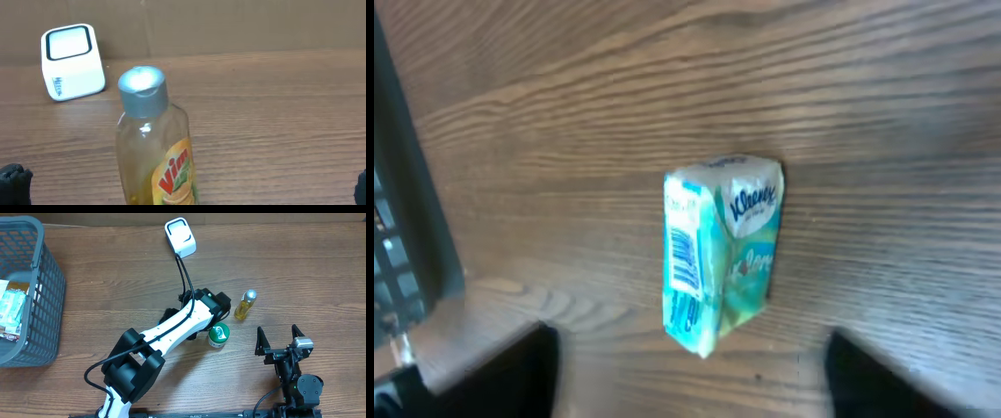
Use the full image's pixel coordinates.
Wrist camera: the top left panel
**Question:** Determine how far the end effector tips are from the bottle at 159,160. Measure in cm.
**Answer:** Distance is 13.2 centimeters.

